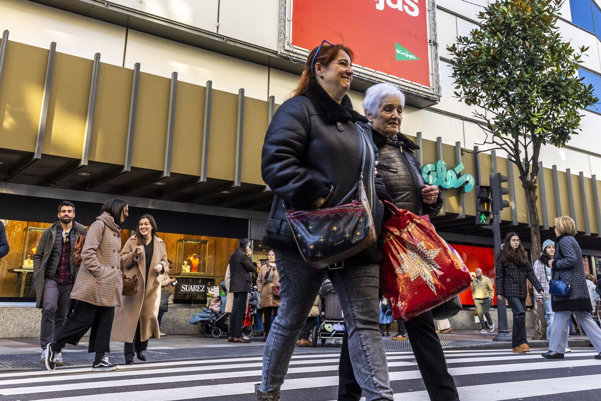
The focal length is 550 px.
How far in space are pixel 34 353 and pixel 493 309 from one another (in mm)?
17112

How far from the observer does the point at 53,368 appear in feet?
20.1

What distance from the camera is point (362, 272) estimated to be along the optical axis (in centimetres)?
265

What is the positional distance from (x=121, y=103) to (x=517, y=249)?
8.26 m

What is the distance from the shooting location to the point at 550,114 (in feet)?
44.4

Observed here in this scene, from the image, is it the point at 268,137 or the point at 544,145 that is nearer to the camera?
the point at 268,137

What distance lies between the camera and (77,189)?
41.9 feet

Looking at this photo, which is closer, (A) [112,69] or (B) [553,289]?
(B) [553,289]

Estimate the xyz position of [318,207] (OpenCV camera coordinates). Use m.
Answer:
(0.09, 0.03, 2.55)

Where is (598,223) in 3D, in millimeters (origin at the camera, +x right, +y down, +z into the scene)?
(11305, 859, 20907)

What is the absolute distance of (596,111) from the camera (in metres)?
24.3

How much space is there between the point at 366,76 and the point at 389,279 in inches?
549

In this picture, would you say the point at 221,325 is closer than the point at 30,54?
No

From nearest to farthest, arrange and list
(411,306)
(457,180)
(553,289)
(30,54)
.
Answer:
(411,306) < (553,289) < (30,54) < (457,180)

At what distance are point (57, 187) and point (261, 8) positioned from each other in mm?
7007

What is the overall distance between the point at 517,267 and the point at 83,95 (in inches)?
349

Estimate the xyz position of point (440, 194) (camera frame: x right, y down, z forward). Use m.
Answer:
(0.85, -0.04, 3.35)

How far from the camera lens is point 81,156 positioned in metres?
10.7

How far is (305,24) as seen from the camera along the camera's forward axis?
15.2 m

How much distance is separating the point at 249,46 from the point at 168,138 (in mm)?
3936

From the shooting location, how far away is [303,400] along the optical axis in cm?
405

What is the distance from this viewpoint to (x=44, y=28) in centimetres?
1194

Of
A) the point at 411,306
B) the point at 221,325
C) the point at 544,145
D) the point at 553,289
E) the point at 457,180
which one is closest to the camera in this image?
the point at 411,306
